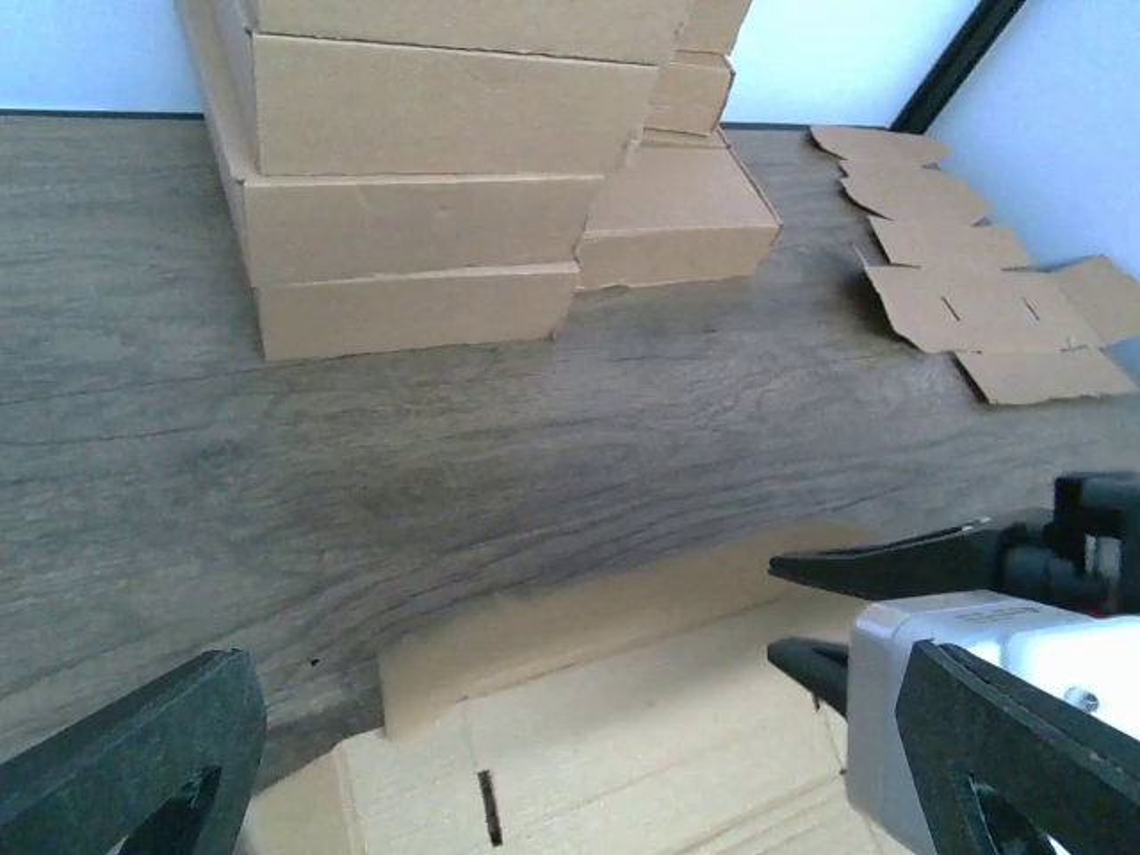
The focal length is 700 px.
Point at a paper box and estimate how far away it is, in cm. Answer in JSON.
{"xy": [683, 214], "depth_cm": 49.9}
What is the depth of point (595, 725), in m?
0.33
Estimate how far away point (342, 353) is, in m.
0.41
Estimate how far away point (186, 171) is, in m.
0.46
